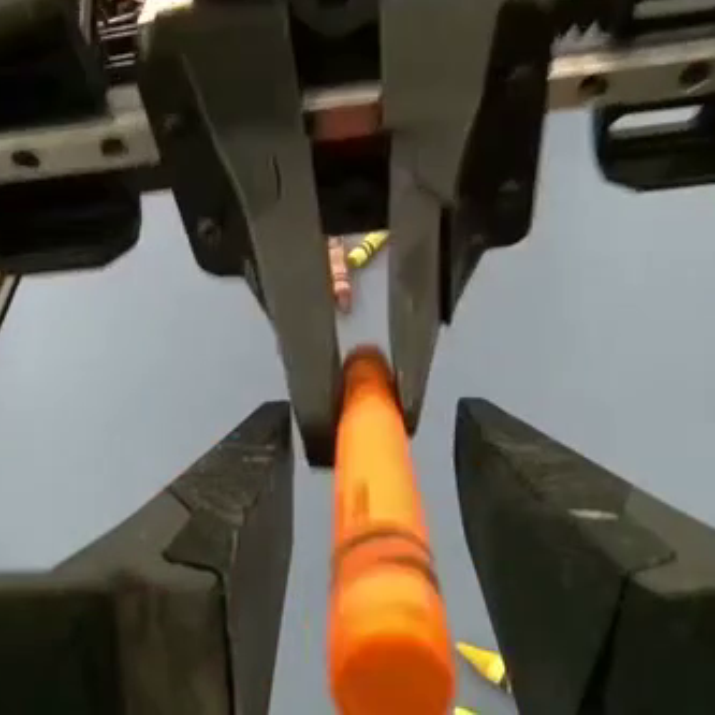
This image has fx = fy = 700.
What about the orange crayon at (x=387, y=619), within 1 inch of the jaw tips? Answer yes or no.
no

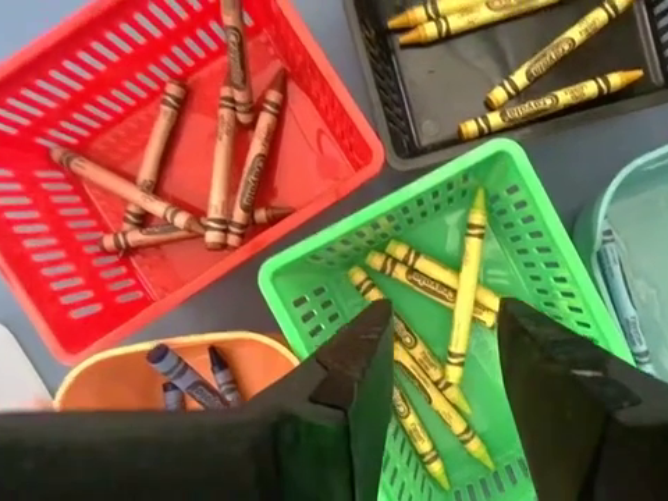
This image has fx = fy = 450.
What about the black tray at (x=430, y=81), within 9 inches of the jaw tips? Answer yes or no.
yes

